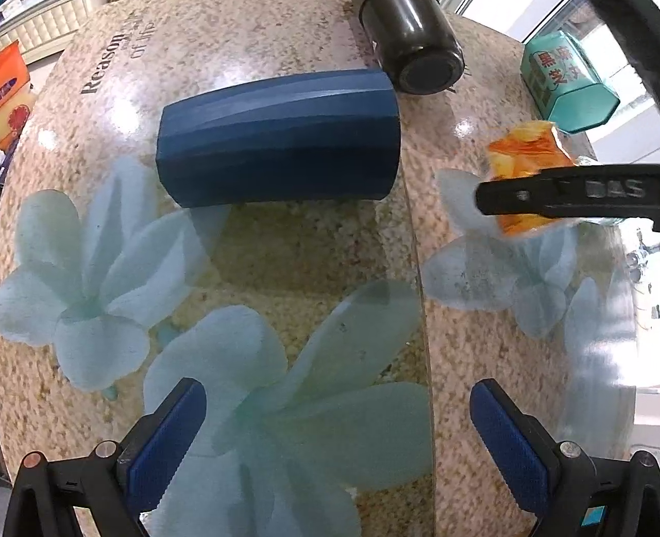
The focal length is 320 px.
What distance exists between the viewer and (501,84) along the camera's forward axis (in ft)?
0.88

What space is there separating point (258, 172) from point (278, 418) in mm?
127

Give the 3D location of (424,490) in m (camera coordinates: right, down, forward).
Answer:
(0.060, 0.143, 0.162)

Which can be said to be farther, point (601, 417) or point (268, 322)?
point (601, 417)

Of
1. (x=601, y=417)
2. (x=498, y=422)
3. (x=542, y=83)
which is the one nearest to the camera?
(x=498, y=422)

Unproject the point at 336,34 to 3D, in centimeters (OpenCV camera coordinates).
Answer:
(0.4, -21.3, 23.2)

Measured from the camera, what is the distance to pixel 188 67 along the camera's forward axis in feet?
0.64

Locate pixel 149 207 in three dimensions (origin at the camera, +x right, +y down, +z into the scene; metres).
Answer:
(-0.109, -0.039, 0.168)

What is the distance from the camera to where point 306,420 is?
0.16 m

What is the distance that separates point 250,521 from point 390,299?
161mm

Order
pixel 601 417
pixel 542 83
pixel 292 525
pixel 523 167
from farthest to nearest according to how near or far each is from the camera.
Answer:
pixel 542 83 → pixel 601 417 → pixel 523 167 → pixel 292 525

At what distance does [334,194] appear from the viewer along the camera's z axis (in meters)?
0.16

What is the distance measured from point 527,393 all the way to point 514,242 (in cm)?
11.8

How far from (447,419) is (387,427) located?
0.04 metres

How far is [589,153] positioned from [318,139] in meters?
0.39

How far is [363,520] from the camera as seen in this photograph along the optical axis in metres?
0.15

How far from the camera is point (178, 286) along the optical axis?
0.532 feet

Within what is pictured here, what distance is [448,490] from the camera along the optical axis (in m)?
0.17

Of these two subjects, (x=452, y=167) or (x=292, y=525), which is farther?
(x=452, y=167)

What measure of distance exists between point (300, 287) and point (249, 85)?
11.1 cm

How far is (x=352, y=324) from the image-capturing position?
0.583ft

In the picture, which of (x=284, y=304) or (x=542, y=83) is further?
(x=542, y=83)

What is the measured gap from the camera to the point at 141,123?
178 mm
